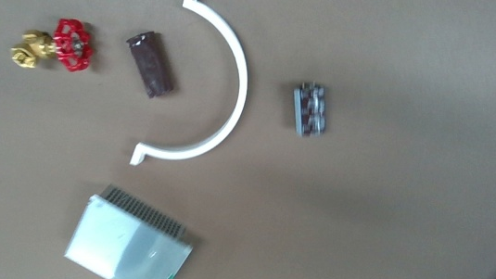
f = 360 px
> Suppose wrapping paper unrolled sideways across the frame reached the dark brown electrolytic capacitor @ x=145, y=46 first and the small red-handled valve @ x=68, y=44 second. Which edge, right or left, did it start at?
Right.
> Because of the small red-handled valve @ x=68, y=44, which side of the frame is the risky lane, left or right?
Left.
